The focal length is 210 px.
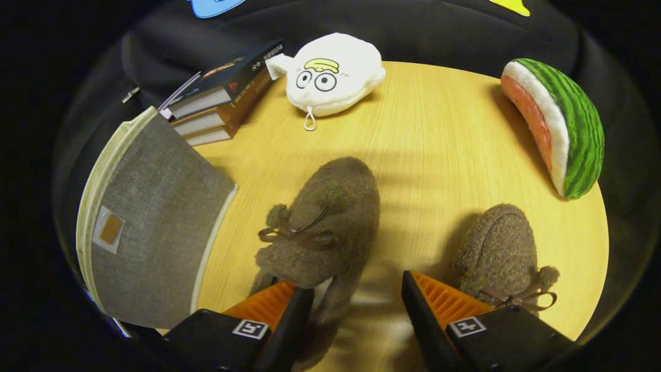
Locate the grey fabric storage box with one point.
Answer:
(151, 223)

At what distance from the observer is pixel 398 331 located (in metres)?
0.139

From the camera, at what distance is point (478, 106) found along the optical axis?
0.267 m

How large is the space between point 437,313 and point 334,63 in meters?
0.332

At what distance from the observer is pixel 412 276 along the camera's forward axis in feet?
0.407

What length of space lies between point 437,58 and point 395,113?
1.315ft

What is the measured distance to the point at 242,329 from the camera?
0.204 ft

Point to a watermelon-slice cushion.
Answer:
(559,128)

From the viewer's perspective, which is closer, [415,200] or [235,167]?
[415,200]

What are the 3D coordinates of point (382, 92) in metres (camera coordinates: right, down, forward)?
(0.087, -0.196, 0.334)

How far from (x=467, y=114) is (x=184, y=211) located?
0.420m

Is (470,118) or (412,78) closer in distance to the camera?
(470,118)

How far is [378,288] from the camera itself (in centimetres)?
16.9

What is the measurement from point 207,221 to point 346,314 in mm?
203

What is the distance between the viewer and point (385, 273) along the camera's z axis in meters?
0.176

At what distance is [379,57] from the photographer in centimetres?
29.3

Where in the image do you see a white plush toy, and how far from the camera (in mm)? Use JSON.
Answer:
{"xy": [330, 76], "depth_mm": 256}

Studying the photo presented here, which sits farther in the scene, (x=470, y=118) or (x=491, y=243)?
(x=470, y=118)

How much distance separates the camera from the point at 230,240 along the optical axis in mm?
241

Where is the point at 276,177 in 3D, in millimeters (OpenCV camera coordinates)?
(-72, -13, 274)

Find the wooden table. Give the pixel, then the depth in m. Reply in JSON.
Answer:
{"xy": [432, 146], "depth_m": 0.243}
